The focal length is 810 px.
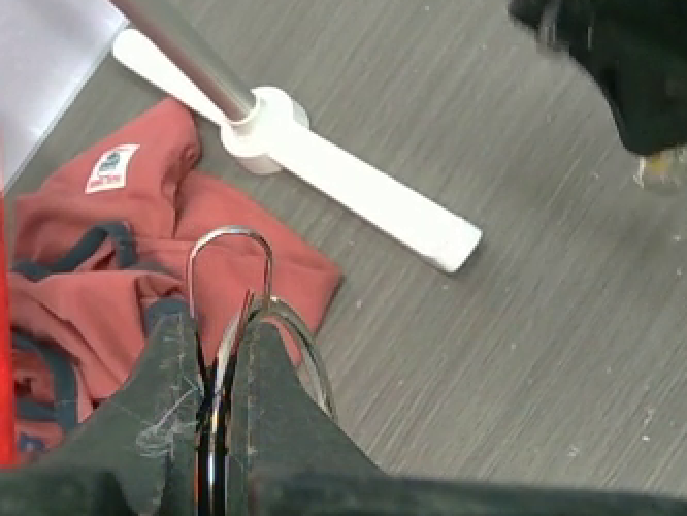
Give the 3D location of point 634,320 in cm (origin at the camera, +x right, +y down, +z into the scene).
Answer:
(14.5, 3.2, 43.4)

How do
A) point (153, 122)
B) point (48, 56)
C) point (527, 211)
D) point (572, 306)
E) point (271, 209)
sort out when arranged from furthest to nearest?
point (48, 56) > point (153, 122) > point (271, 209) > point (527, 211) > point (572, 306)

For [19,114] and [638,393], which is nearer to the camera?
[638,393]

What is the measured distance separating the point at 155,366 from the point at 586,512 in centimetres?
8.5

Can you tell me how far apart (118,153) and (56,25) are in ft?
0.58

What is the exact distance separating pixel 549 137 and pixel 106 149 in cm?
32.5

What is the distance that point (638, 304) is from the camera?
1.432ft

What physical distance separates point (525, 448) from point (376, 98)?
0.25m

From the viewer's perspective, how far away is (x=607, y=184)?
1.532ft

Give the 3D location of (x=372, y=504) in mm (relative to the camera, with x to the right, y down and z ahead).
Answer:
(1, 11, 35)

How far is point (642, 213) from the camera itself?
45.3cm

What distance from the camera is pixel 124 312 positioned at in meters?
0.48

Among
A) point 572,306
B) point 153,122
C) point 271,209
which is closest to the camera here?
point 572,306

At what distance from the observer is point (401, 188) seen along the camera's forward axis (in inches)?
19.53

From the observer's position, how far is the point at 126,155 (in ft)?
1.92

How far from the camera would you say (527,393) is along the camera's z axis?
0.44 m

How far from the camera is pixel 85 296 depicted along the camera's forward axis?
480mm

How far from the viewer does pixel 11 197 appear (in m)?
0.68

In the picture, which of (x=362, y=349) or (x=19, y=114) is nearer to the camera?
(x=362, y=349)

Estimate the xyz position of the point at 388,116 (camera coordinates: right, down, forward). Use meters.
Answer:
(0.028, -0.094, 0.544)

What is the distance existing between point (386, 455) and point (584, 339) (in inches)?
4.81

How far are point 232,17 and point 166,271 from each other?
0.24m
